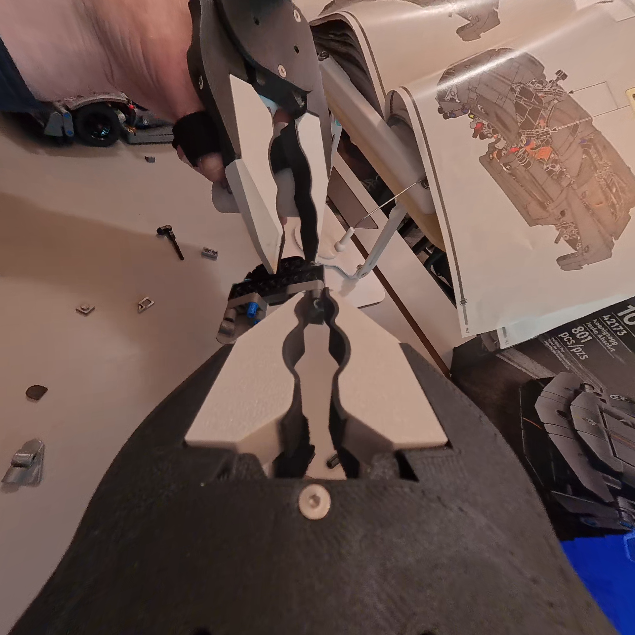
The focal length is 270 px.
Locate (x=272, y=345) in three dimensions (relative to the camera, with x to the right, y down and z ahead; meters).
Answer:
(-0.016, 0.010, 0.093)

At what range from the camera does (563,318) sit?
0.752ft

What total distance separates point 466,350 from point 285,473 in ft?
1.08

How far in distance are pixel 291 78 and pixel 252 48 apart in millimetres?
28

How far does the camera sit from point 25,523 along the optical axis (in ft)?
0.45

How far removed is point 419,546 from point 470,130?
0.26m

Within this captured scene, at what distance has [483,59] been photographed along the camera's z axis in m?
0.21

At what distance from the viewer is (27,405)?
0.16 meters

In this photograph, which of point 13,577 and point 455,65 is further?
point 455,65

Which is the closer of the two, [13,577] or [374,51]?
[13,577]

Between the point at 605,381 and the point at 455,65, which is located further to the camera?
the point at 605,381

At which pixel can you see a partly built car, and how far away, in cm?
[96, 120], 28.1 cm

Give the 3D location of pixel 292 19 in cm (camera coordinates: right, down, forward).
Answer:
(-1.5, -17.8, 15.9)

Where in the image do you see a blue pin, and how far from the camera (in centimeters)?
[252, 310], 16.1 centimeters

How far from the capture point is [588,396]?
28.7cm

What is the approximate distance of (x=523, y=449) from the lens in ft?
1.12

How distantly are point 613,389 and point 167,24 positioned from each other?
46.1 centimetres

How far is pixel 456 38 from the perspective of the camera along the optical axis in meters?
0.23

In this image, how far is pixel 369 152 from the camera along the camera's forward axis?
26.4 cm

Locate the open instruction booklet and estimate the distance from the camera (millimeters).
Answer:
(515, 172), 200 millimeters
